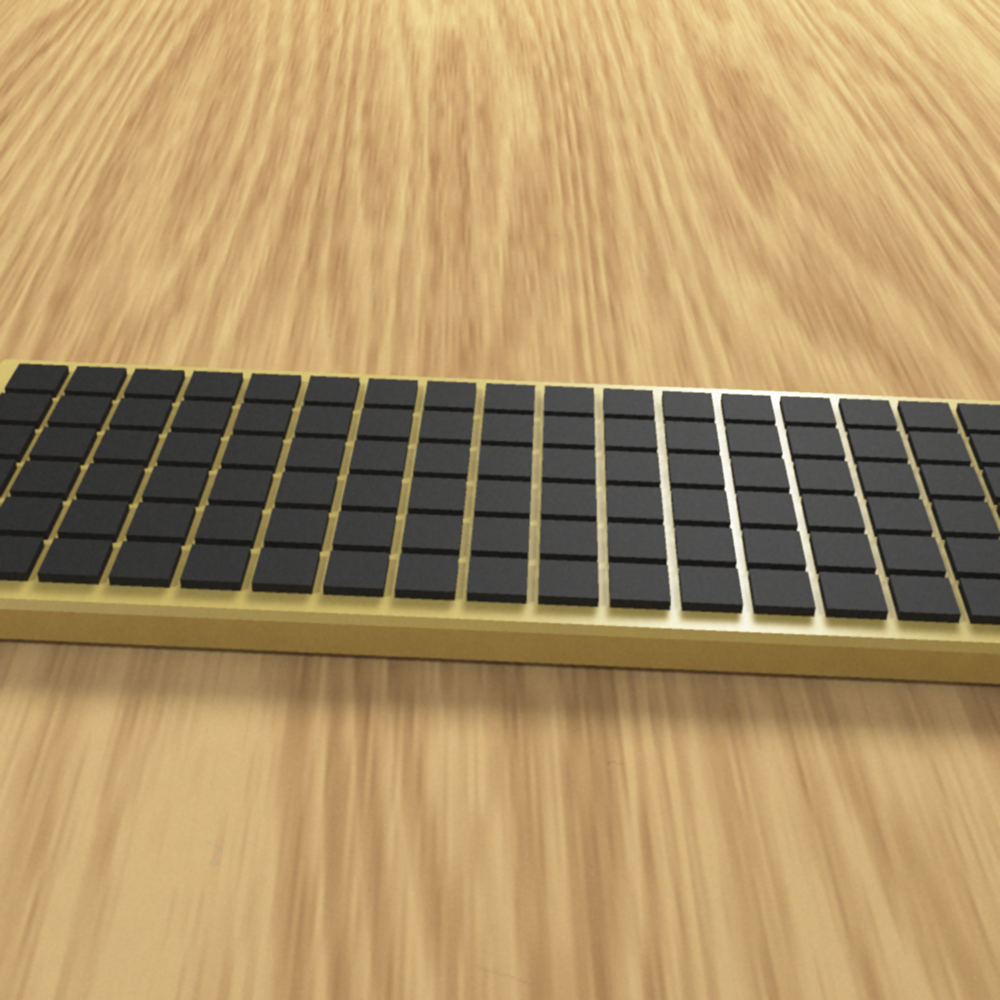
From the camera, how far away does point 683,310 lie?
581mm

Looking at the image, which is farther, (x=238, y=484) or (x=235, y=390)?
(x=235, y=390)

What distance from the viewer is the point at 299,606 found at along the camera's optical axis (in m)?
0.403

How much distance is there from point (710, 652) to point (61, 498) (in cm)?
18.9

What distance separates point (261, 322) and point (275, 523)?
0.507 feet

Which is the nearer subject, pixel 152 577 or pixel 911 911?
pixel 911 911

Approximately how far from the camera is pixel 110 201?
0.650 meters

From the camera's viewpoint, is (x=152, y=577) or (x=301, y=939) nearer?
(x=301, y=939)

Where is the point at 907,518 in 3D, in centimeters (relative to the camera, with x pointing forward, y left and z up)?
(43.9, -11.7, -0.5)

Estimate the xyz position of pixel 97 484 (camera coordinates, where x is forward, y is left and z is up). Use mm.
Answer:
(443, 116, 4)

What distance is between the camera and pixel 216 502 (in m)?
0.439

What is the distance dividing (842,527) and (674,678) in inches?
2.80

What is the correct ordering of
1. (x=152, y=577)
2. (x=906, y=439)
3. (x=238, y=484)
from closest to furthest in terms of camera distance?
(x=152, y=577)
(x=238, y=484)
(x=906, y=439)

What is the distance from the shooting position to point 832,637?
1.309 ft

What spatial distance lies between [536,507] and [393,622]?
6.5 centimetres

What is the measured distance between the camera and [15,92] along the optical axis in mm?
756

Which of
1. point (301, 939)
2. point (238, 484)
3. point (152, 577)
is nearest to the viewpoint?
point (301, 939)

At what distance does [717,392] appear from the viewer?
0.502m

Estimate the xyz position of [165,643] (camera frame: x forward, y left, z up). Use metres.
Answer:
(0.407, 0.089, -0.038)

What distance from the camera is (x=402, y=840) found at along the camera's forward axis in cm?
35.5

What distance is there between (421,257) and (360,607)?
24.4 cm

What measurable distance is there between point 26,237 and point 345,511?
0.851ft

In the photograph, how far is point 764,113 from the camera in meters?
0.759
